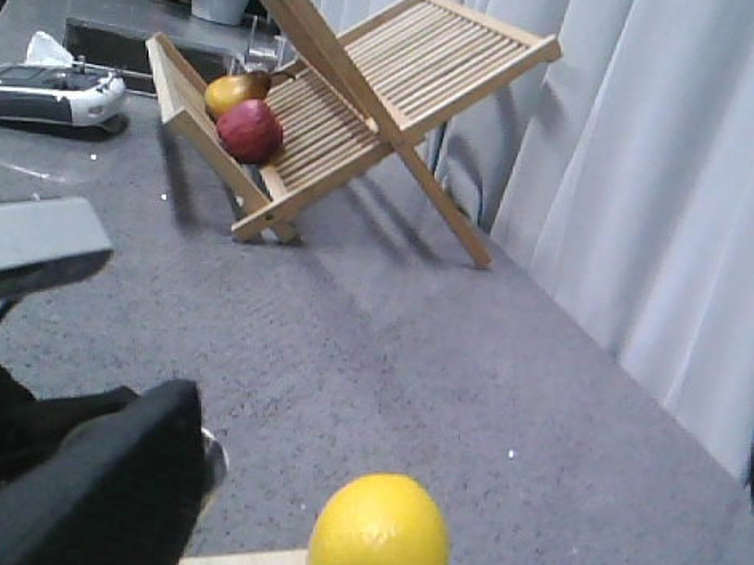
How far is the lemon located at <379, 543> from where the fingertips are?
25.3 cm
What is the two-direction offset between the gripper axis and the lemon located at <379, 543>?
left 4.7 cm, down 18.0 cm
